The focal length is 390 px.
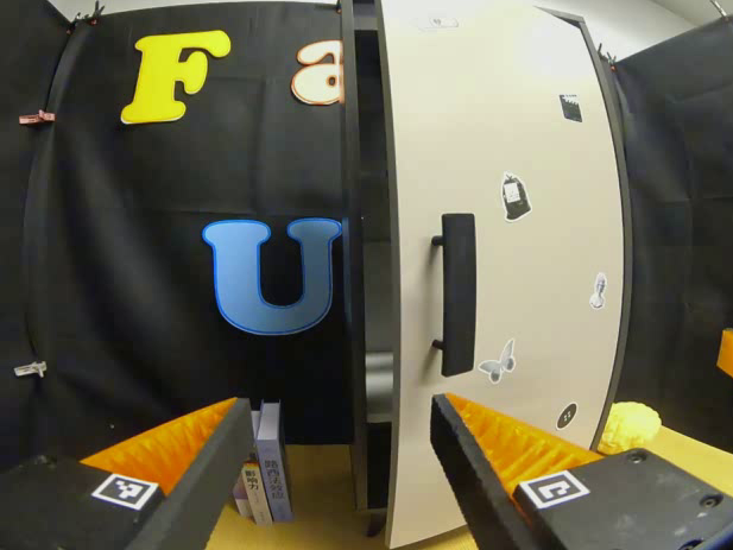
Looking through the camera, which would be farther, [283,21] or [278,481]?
[283,21]

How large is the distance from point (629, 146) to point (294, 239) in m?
1.132

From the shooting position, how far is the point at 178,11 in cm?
72.3

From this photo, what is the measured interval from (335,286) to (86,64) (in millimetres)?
985

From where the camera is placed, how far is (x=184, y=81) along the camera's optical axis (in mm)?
756

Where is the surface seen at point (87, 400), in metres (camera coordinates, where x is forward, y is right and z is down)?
(0.768, -0.726, 0.422)

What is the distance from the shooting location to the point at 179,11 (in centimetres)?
72.4

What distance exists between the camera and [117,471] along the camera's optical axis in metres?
0.082

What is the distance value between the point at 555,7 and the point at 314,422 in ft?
5.462

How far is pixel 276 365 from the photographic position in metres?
0.869

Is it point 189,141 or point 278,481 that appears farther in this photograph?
point 189,141

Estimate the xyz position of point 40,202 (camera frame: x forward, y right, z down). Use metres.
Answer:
(0.663, -0.796, -0.166)

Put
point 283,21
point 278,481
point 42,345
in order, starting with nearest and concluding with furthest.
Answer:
point 278,481, point 42,345, point 283,21

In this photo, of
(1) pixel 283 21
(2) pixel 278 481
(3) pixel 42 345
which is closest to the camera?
(2) pixel 278 481

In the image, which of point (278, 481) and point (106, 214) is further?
point (106, 214)

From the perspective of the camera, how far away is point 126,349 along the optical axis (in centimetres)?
80.3

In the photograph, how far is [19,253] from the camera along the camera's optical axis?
0.629 meters

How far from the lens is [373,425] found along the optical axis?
17.73 inches

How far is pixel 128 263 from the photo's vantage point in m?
0.782

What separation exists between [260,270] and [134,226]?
0.335 meters

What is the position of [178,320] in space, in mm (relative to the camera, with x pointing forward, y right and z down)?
(820, -439, 135)

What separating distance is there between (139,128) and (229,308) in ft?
1.812

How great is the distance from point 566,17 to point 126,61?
3.418 feet
